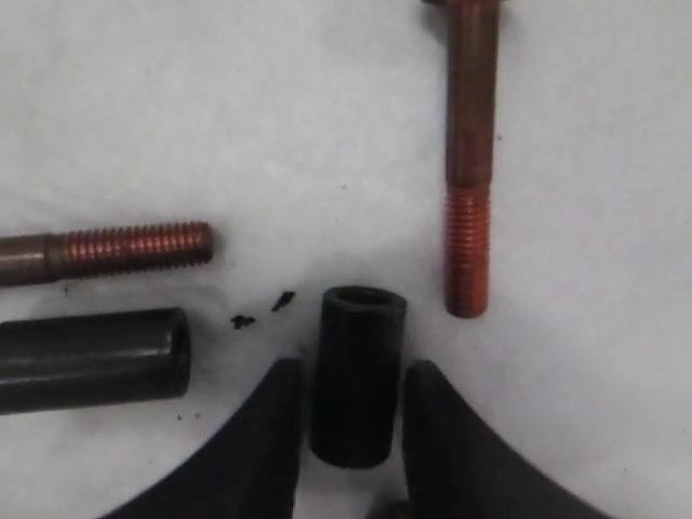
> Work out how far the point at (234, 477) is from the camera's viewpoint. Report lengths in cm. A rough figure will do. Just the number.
7
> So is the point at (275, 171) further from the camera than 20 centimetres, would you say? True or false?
False.
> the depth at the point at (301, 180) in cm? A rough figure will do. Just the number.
11
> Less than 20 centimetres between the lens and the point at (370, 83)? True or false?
True.
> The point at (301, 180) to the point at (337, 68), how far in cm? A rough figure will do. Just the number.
2
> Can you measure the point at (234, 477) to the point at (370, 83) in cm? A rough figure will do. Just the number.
8
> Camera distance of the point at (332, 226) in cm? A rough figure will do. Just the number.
11
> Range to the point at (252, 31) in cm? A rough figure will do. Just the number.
10
